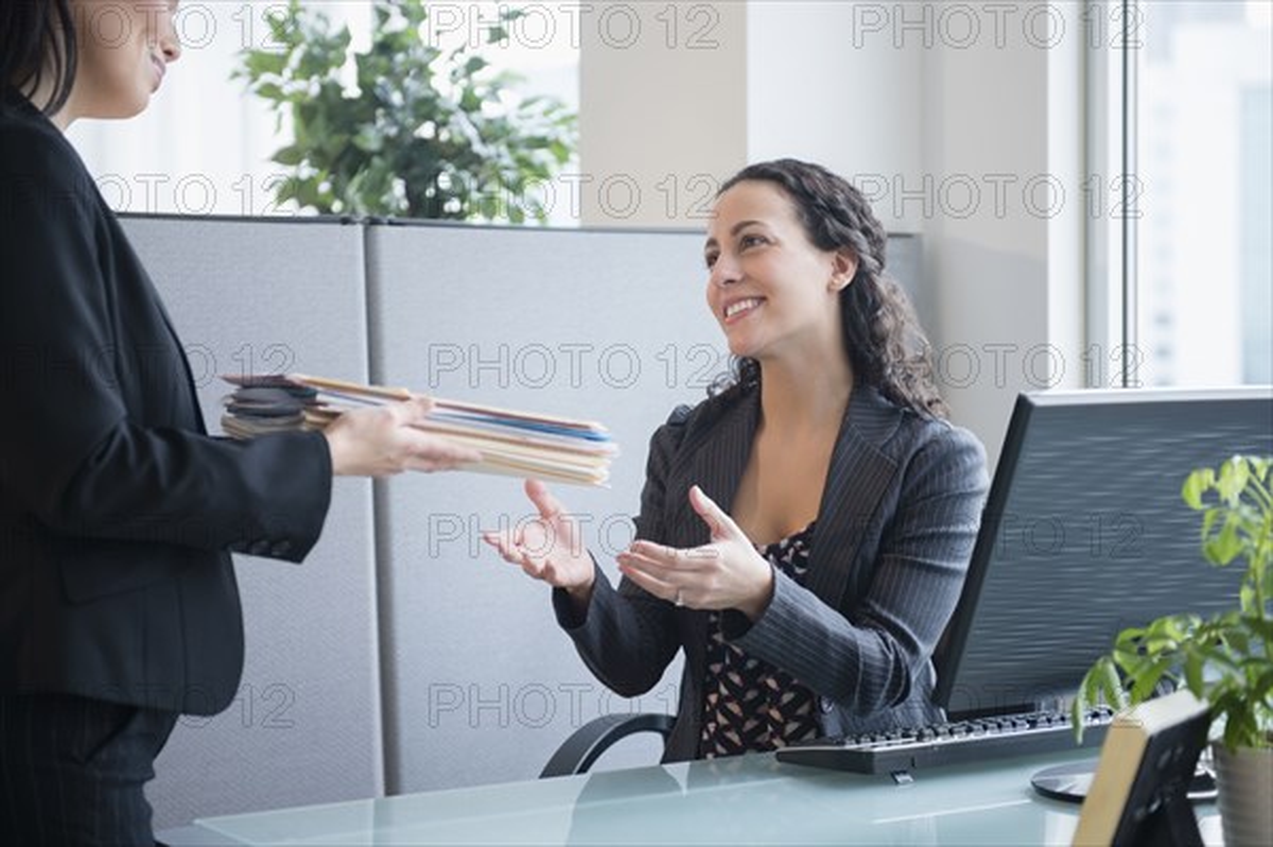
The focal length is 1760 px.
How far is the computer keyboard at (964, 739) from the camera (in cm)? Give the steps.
Endpoints: (780, 762), (1113, 715)
Physical span ≈ 36.7 cm
Span in the image = √((1113 - 780)² + (762 - 715)²) = 336 px
Distance = focal length · physical span / span in the image = 1760 · 36.7 / 336 = 192.2 cm
